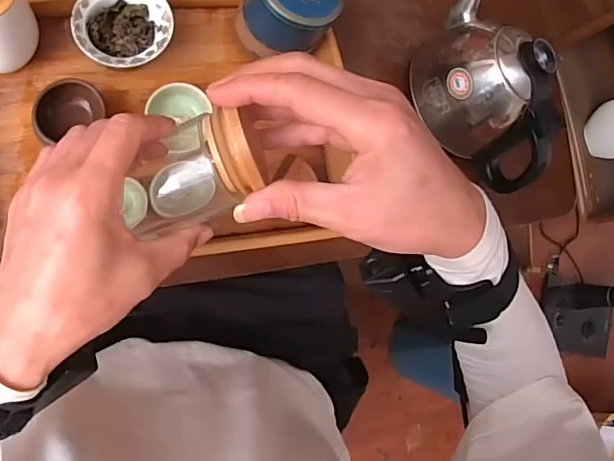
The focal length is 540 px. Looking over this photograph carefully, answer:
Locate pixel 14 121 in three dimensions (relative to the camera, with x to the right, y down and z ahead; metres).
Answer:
(-0.249, -0.098, 0.410)

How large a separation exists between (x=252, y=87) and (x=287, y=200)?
2.33 inches

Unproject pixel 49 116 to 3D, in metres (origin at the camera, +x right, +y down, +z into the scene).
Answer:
(-0.213, -0.099, 0.409)

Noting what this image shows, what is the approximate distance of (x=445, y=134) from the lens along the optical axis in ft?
1.84

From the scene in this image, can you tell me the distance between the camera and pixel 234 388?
1.359 ft

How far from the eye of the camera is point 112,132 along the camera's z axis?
247 mm

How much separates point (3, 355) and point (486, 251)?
25.9 cm

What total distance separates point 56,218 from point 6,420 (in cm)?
11.4

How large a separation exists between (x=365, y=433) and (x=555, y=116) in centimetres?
105.2

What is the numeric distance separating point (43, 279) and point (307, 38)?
1.019 feet

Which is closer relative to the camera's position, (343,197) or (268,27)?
(343,197)

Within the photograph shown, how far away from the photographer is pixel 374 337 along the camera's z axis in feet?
4.10

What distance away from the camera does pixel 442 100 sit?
0.54 metres

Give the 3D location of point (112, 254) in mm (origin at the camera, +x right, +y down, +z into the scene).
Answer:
(-95, 12, 250)

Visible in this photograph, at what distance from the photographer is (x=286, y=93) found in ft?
0.81

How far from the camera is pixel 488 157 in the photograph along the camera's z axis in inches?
21.94

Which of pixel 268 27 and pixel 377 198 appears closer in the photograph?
pixel 377 198

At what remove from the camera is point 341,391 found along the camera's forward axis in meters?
0.59

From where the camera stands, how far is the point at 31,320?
9.08 inches

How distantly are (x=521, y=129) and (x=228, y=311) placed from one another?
1.152 ft
